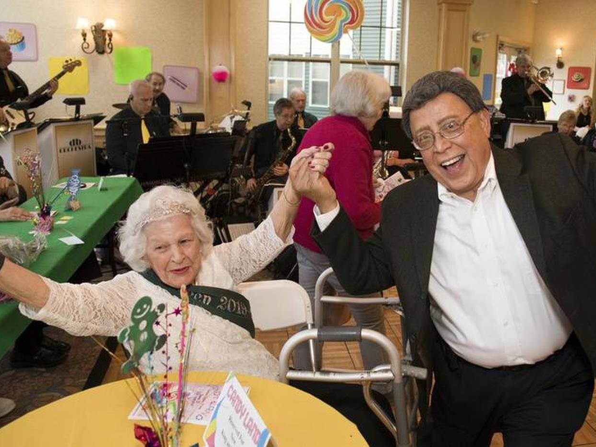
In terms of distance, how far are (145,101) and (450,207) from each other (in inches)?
163

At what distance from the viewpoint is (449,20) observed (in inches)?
386

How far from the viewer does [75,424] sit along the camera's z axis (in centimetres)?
143

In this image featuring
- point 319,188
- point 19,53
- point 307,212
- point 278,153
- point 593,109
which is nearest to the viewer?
point 319,188

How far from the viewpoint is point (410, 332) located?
1.77m

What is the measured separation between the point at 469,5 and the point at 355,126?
8.41 meters

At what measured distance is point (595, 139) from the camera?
4.68 meters

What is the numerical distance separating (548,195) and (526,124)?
12.0 feet

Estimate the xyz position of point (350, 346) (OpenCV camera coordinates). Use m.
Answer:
(0.32, 0.75, 3.66)

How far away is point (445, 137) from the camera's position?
1.65m

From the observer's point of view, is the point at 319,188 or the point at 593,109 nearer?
the point at 319,188

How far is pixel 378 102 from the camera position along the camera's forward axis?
8.42 feet

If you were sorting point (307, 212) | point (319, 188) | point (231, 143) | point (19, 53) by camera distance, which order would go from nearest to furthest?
point (319, 188), point (307, 212), point (231, 143), point (19, 53)

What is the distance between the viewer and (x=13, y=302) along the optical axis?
1987 millimetres

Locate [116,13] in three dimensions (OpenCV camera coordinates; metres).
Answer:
(-2.39, -2.76, 7.92)

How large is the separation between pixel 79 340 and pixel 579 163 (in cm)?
323

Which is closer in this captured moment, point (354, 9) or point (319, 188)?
point (319, 188)

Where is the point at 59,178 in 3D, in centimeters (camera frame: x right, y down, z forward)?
(-171, -32, 431)

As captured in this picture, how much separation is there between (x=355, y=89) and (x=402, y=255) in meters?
1.02

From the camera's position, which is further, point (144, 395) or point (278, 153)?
point (278, 153)

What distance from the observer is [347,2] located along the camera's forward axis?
5989 millimetres

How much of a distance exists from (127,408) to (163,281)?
506 millimetres

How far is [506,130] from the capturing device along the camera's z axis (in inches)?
200
